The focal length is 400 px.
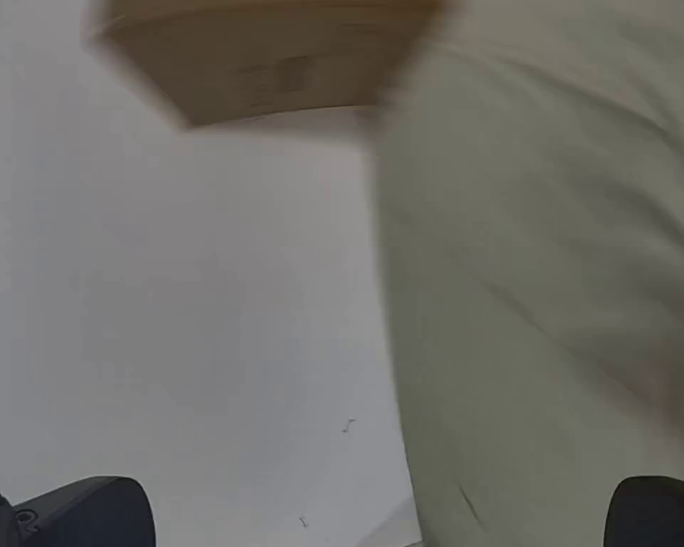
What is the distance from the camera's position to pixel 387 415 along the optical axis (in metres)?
1.196

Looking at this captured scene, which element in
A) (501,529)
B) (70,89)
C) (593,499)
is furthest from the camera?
(70,89)

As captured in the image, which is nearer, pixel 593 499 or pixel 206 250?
pixel 593 499

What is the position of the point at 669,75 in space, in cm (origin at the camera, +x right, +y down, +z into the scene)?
(19.9, -12.8, 17.5)

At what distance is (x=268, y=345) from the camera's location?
111.5cm

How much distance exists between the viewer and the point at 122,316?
3.398 feet

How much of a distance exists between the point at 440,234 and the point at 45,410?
49.45 inches

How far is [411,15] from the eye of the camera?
0.543 metres

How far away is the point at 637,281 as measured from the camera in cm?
24.8

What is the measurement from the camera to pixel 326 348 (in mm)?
1143

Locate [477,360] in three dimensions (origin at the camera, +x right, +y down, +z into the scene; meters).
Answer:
(0.208, 0.135, 0.590)

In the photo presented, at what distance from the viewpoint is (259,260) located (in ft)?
3.575

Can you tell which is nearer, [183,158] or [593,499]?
[593,499]

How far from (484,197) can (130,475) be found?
1277 mm

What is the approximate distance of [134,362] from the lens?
3.451 ft

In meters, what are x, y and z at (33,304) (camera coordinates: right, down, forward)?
(-0.921, 0.080, 0.979)

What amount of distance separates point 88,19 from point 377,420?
1535mm

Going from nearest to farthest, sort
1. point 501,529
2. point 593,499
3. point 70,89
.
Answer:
point 593,499 < point 501,529 < point 70,89

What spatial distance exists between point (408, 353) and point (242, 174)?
2.146 ft

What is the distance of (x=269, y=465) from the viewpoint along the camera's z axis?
114.7cm

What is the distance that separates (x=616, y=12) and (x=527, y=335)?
342mm

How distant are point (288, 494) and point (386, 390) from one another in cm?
47.1
